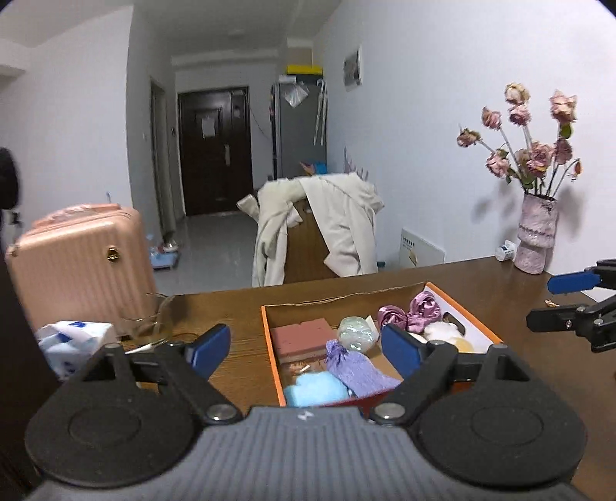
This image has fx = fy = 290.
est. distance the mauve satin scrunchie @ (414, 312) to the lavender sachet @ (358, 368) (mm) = 187
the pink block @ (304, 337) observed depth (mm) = 450
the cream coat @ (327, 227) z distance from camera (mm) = 1181
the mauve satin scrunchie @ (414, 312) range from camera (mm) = 491
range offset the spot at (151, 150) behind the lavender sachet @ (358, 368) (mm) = 2482
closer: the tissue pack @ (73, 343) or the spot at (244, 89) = tissue pack @ (73, 343)
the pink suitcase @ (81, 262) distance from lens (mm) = 382
